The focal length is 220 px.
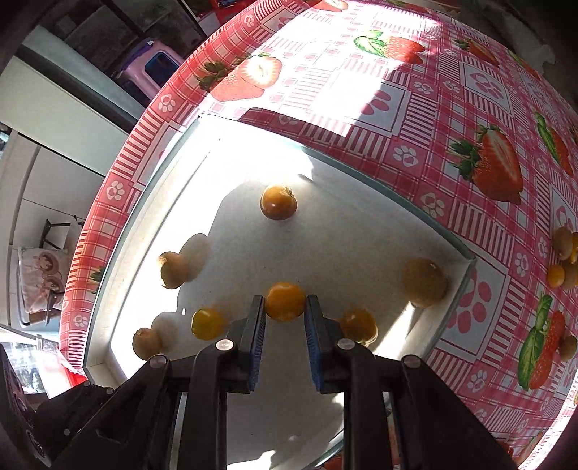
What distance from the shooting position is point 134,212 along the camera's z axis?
0.143 metres

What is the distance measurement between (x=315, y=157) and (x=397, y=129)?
84mm

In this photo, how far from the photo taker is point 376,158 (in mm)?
139

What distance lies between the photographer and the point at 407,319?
0.115 m

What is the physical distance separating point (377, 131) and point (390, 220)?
0.253 feet

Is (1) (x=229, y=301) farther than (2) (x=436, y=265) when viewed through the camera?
Yes

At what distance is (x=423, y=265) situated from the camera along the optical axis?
103mm

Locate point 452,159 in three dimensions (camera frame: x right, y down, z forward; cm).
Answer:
(12.8, -6.6, 12.3)

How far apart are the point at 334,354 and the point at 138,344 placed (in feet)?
0.493

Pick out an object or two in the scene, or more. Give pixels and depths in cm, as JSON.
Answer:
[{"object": "strawberry-print tablecloth", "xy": [452, 119], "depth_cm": 12.6}, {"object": "yellow fruit", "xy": [207, 323], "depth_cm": 12.9}]

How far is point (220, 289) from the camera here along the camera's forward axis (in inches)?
5.81

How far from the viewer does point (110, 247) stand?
17.0 cm

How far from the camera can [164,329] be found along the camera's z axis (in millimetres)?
155

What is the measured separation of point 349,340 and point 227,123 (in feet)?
0.484

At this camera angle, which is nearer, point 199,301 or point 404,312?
point 404,312

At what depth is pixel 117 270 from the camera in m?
0.152

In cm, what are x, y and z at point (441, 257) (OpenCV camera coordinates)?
(8.9, 0.6, 10.3)

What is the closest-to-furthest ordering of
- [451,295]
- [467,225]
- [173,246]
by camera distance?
1. [451,295]
2. [467,225]
3. [173,246]
